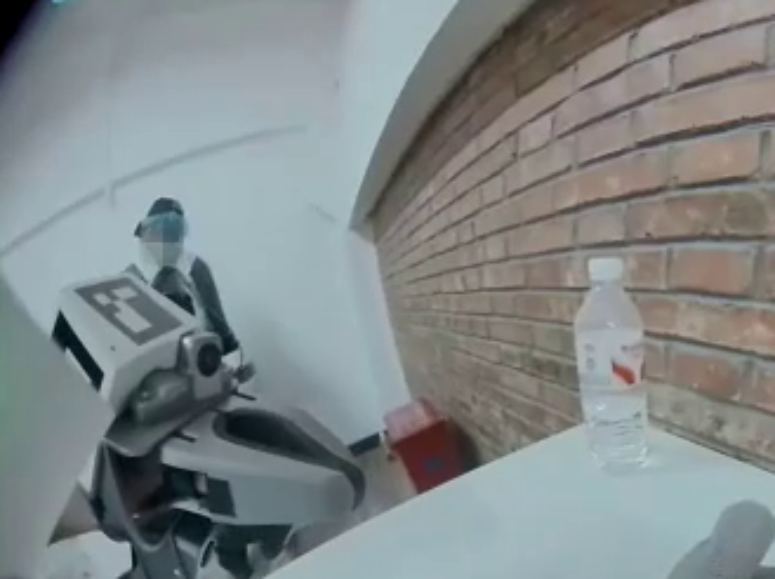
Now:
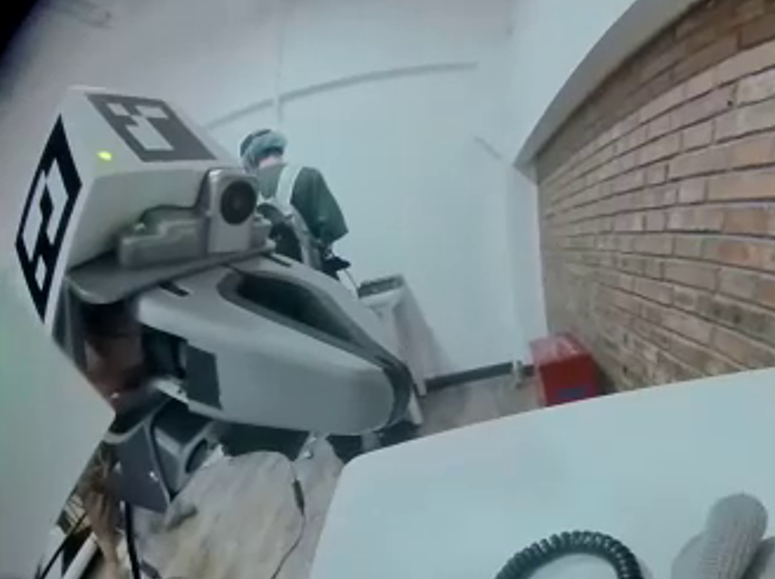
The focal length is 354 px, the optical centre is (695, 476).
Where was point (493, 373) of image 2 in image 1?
[364, 447]
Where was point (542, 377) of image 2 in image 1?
[400, 452]
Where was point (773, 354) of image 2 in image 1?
hidden
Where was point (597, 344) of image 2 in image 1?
[453, 406]
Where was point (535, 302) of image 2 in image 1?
[392, 366]
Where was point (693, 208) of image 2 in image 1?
[500, 265]
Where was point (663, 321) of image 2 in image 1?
[499, 379]
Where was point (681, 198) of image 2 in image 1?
[489, 256]
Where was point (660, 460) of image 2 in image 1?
[449, 569]
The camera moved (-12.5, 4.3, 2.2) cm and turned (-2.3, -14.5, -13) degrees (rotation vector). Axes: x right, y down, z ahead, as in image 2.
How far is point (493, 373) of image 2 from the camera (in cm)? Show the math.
In image 1: (364, 447)
Lens distortion: too large to triangulate
Depth ≈ 232.0 cm
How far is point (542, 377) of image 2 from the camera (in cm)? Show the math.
In image 1: (400, 452)
Lens distortion: too large to triangulate
Depth ≈ 117.8 cm
